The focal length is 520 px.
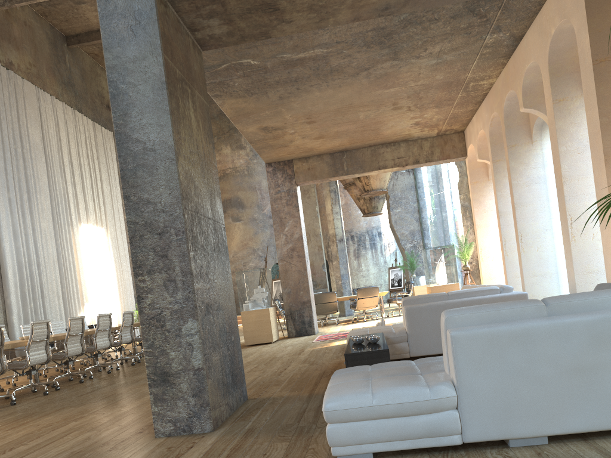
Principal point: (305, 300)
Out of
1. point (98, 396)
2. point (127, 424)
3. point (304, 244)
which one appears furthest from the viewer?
point (304, 244)

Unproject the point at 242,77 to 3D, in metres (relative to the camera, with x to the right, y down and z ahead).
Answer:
(-0.83, -2.94, 6.92)

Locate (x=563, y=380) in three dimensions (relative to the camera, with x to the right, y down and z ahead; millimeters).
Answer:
(1274, 400, 2588)

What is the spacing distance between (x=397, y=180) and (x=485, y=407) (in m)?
15.7

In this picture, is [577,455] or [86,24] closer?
[577,455]

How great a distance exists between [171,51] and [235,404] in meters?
2.84

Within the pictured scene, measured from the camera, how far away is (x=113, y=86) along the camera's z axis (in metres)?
3.81

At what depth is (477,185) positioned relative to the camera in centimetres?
1100

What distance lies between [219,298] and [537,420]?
265 centimetres

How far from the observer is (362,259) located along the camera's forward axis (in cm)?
2460

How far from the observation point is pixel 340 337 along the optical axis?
9953mm

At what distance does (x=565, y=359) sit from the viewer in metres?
2.58

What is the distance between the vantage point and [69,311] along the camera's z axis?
1711 cm

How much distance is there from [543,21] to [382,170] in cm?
523

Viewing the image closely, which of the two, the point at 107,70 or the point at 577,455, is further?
the point at 107,70

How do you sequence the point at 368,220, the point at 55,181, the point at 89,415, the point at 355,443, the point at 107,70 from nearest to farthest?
the point at 355,443 < the point at 107,70 < the point at 89,415 < the point at 55,181 < the point at 368,220

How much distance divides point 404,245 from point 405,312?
12.0m

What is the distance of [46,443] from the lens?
4.13m

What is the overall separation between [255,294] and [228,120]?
8.47 metres

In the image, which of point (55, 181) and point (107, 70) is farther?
point (55, 181)

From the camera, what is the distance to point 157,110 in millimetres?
3777

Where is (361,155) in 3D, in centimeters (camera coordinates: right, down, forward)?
(119, -309, 1122)

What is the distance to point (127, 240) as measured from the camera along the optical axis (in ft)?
73.5
